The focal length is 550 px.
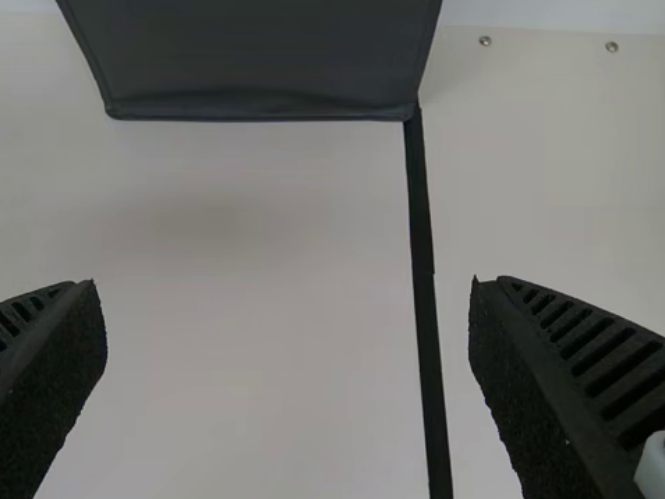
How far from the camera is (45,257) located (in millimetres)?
459

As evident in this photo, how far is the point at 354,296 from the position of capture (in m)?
0.458

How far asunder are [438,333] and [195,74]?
301 mm

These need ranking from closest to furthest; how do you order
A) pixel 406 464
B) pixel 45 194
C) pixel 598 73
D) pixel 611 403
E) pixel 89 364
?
pixel 611 403 < pixel 89 364 < pixel 406 464 < pixel 45 194 < pixel 598 73

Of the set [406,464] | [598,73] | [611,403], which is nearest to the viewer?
[611,403]

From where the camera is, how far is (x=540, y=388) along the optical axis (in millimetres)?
81

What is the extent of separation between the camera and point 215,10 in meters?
0.407

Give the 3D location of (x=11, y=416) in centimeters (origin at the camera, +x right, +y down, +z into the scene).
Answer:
(-4.7, 2.4, 7.8)

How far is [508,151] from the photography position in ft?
1.742

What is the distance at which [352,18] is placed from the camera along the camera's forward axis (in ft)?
1.385

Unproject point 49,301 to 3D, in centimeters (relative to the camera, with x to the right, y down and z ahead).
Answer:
(-5.3, 1.0, 10.2)

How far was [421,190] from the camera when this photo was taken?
50.6 cm

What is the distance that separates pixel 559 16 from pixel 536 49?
4.3 centimetres

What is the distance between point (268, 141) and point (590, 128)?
0.320 meters

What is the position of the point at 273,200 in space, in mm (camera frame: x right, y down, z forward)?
(-53, -44, 493)

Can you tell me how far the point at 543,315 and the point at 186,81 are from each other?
445 mm

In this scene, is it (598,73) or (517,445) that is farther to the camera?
(598,73)

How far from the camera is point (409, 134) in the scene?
533mm

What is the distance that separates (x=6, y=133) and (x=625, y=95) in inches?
24.28

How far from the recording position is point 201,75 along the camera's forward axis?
473mm

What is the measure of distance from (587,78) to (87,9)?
483 mm

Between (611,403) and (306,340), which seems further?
(306,340)

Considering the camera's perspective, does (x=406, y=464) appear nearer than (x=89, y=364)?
No
